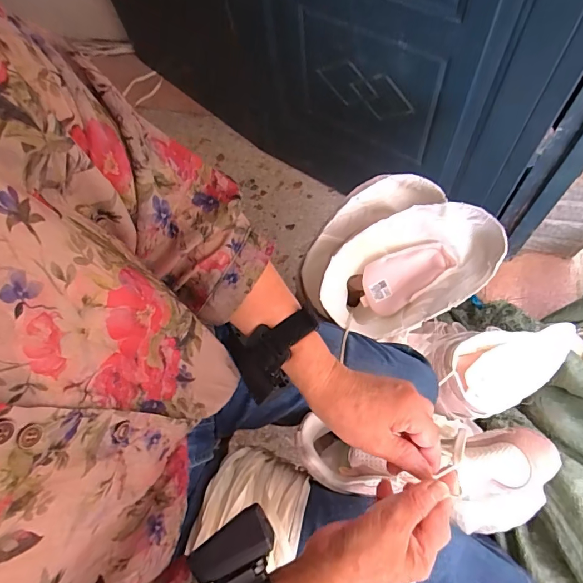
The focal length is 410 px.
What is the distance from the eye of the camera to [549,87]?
1.954ft

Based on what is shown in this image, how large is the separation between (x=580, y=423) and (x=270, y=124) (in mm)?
942

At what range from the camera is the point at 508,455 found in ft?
1.27

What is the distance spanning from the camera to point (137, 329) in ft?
0.83

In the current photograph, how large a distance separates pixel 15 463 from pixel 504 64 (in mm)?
746

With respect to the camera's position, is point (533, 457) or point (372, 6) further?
point (372, 6)

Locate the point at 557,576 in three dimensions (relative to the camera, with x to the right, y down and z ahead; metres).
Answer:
(0.395, 0.423, 0.611)

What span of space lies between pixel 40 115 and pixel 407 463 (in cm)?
33.2

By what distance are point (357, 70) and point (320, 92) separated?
131mm

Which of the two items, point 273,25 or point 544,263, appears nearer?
point 273,25

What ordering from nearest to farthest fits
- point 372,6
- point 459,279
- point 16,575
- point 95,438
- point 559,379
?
1. point 16,575
2. point 95,438
3. point 459,279
4. point 372,6
5. point 559,379

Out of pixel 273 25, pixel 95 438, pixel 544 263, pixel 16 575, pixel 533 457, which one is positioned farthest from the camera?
pixel 544 263

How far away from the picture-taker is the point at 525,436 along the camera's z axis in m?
0.39

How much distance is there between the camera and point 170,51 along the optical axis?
1.12 m

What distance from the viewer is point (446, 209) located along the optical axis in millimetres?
527

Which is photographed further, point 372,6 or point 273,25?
point 273,25

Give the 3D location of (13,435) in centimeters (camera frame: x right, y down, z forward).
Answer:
(-12.6, 6.5, 18.6)

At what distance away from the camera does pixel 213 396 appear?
33.8 centimetres

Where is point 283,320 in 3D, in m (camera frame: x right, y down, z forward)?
(-0.006, 0.023, 0.326)

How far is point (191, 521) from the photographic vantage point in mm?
394

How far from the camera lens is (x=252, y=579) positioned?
0.29 m

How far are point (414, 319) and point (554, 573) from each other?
0.47m

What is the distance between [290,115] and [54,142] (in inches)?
34.32
